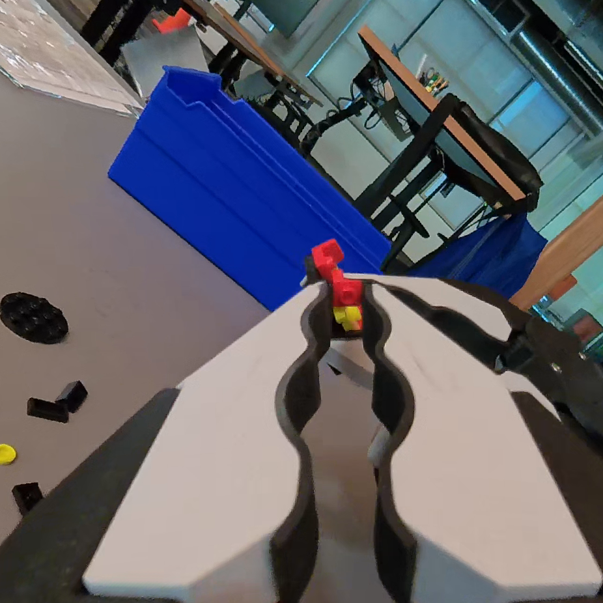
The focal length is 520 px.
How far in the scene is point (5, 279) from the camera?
0.29m

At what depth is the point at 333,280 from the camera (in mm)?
145

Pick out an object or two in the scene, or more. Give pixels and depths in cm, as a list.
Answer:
- blue bin (230,185): 45.6 cm

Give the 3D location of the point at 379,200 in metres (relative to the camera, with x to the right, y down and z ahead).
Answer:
(0.270, -0.317, 1.729)

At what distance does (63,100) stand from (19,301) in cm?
32.3

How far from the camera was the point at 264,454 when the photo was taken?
8.1 cm

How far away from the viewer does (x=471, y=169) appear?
1.69 meters

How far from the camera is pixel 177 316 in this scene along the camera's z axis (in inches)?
14.88

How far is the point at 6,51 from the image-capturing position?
0.51 metres

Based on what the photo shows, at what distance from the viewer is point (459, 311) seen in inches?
8.06

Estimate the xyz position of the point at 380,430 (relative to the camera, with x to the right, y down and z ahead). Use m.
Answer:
(0.031, 0.049, 0.188)

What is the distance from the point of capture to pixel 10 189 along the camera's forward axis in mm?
352
